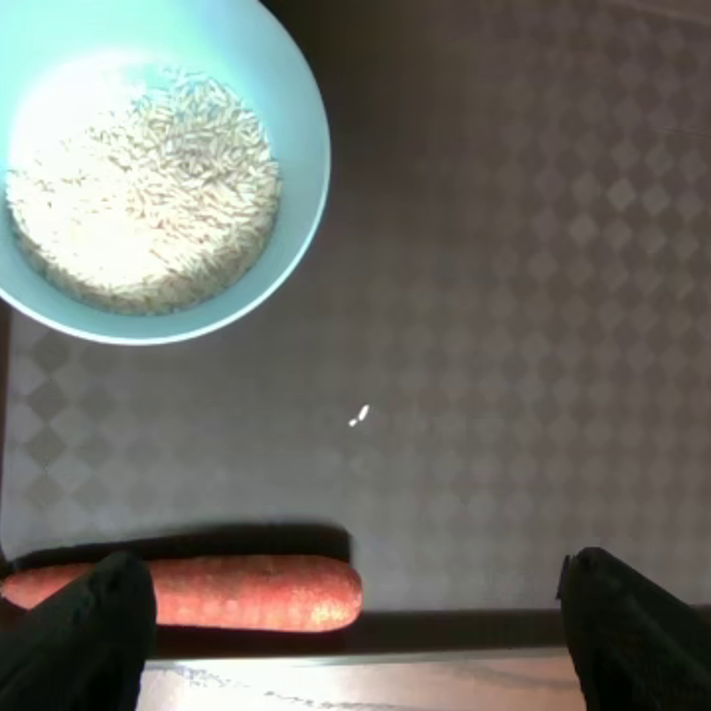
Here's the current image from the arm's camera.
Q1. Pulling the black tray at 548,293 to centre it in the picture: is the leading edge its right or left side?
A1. left

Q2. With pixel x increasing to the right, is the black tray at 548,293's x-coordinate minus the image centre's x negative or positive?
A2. positive

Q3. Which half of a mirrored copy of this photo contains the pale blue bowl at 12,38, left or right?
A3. right

